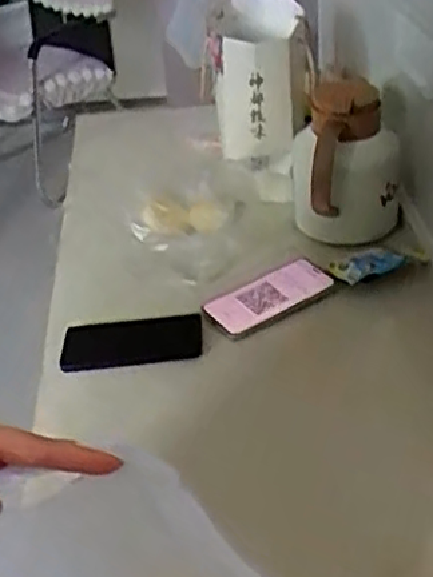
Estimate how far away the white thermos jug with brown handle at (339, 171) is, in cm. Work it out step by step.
Edges: (345, 78), (345, 245)
Actual size ≈ 20.8 cm
Apparent size = 245 - 78 = 167 px
Focal length ≈ 790 px
Depth = focal length * actual size / apparent size = 790 * 20.8 / 167 = 98.4 cm
